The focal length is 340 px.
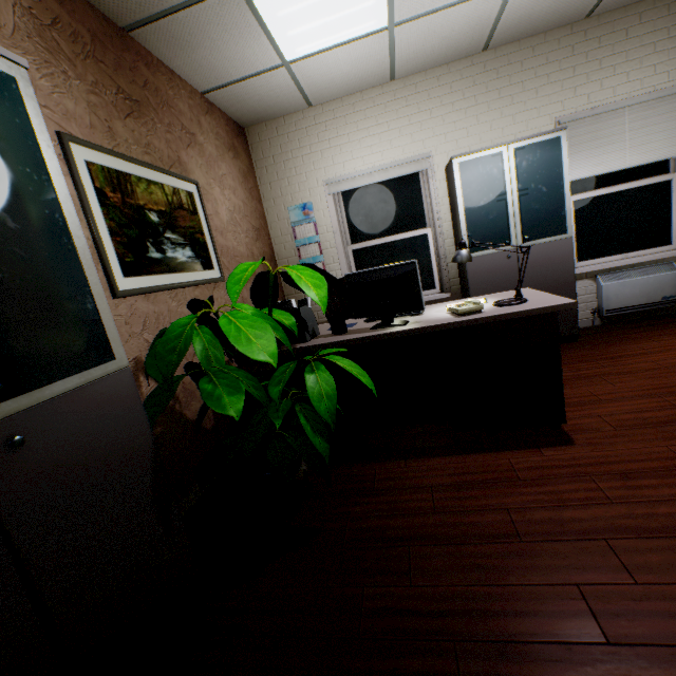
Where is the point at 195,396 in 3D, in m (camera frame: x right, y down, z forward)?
(-1.07, 0.44, 2.54)

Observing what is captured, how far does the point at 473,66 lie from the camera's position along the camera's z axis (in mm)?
3777

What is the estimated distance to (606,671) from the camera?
104 centimetres

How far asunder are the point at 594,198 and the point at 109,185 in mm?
4876

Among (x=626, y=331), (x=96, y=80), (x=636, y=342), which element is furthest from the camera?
(x=626, y=331)

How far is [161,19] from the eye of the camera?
240 cm

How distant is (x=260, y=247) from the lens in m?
4.20

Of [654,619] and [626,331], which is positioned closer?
[654,619]

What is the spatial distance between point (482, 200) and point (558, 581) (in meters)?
3.39

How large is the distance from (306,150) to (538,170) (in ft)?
8.72

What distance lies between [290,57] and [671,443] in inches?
163

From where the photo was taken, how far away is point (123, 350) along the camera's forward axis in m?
1.30

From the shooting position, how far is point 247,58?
3.00m

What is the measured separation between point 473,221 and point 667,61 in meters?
2.51

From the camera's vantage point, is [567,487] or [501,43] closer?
[567,487]

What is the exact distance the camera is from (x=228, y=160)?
3736 mm

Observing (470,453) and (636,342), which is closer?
(470,453)

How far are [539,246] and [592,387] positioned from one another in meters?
1.63

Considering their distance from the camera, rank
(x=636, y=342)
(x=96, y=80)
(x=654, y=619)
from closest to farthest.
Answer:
1. (x=654, y=619)
2. (x=96, y=80)
3. (x=636, y=342)

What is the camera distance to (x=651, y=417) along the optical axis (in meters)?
2.20

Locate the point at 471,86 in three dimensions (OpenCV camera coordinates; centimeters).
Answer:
(151, -285, 383)

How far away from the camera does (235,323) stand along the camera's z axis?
154 cm

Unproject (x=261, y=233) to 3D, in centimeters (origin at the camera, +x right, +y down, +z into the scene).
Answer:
(-98, -133, 431)
